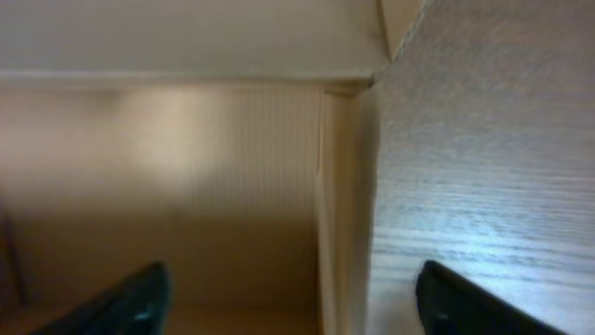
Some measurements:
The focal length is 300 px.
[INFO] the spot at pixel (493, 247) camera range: 176 mm.
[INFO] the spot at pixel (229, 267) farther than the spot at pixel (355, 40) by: 34 mm.
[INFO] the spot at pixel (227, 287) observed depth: 185 mm.
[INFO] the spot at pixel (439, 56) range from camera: 149 mm.
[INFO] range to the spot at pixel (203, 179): 167 mm.
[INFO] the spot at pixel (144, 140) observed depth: 163 mm.
